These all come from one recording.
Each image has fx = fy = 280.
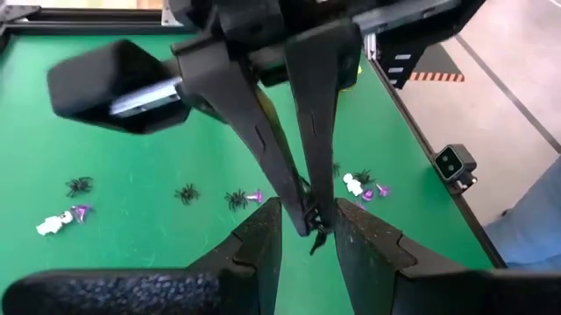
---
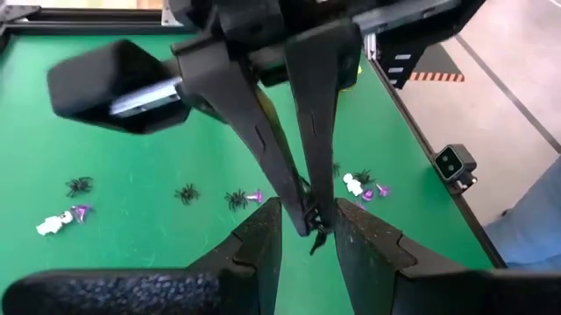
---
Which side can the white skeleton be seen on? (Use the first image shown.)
left
